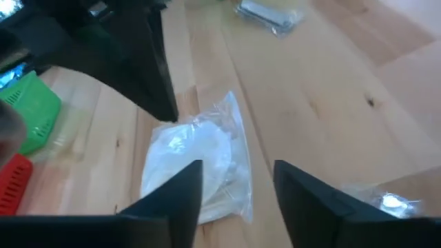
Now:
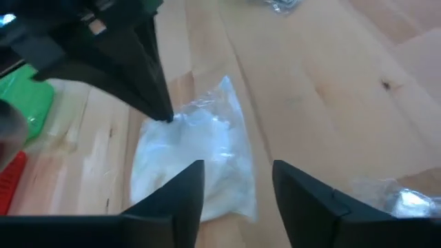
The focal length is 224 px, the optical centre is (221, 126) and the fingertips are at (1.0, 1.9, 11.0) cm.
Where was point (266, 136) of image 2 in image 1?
[264, 145]
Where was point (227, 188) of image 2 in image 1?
[228, 192]
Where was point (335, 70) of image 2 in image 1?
[326, 88]
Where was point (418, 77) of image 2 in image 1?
[397, 95]
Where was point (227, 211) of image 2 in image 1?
[228, 212]
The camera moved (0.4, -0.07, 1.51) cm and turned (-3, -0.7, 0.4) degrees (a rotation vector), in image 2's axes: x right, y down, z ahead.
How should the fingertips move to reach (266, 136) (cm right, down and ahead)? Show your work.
In image 1: (264, 145)
Lens distortion: small
With the camera's turn undone = (264, 145) rotated by (3, 0.7, -0.4) degrees = (267, 133)
Parallax in y = 133 - 136 = -3 px, too small to triangulate
Estimated depth ~ 14.6 cm
Right of the camera = (x - centre x) * depth / focal length = (266 - 221) * 14.6 / 224 = 2.9 cm
Down from the camera = (y - centre y) * depth / focal length = (136 - 126) * 14.6 / 224 = 0.7 cm
Offset = (right, down, depth) - fingertips = (2.9, 0.7, 14.6) - (1.0, 1.9, 11.0) = (1.9, -1.2, 3.6) cm
Between the fingers? no
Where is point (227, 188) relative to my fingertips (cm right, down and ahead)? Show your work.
In image 1: (228, 192)
Lens distortion: small
With the camera's turn undone = (228, 192) rotated by (3, 0.7, -0.4) degrees = (231, 179)
Parallax in y = 179 - 188 = -9 px, too small to triangulate
Estimated depth ~ 14.1 cm
Right of the camera = (x - centre x) * depth / focal length = (227 - 221) * 14.1 / 224 = 0.4 cm
Down from the camera = (y - centre y) * depth / focal length = (188 - 126) * 14.1 / 224 = 3.9 cm
Offset = (right, down, depth) - fingertips = (0.4, 3.9, 14.1) - (1.0, 1.9, 11.0) = (-0.6, 2.0, 3.1) cm
Between the fingers? no
